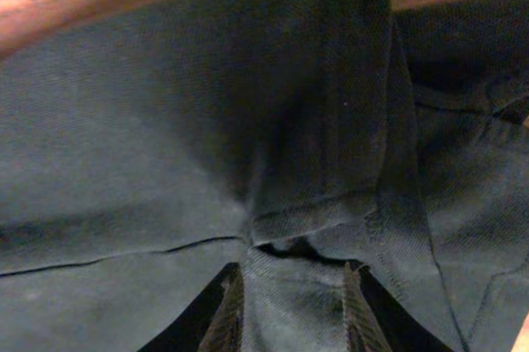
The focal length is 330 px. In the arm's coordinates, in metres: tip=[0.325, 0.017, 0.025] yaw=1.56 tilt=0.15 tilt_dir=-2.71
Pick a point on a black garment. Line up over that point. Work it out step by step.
Black garment: at (258, 121)
Going straight down, the gripper lands at: (297, 223)
Gap right in the image ≈ -0.016 m
Gap up in the image ≈ 0.040 m
Image right, in the arm's axes = (cos(yaw), sin(yaw)) = (cos(1.56), sin(1.56)) = (0.011, 1.000)
Image up, in the arm's axes = (-sin(yaw), cos(yaw)) = (-1.000, 0.011)
Move = gap right × image right + gap up × image up = -0.016 × (0.011, 1.000) + 0.040 × (-1.000, 0.011) = (-0.040, -0.016) m
New position = tip + move = (0.325, 0.017) + (-0.040, -0.016) = (0.285, 0.001) m
Distance to move = √((-0.040)² + (-0.016)²) = 0.043 m
Already lined up (within 0.02 m)? 0.043 ≥ 0.02, so no
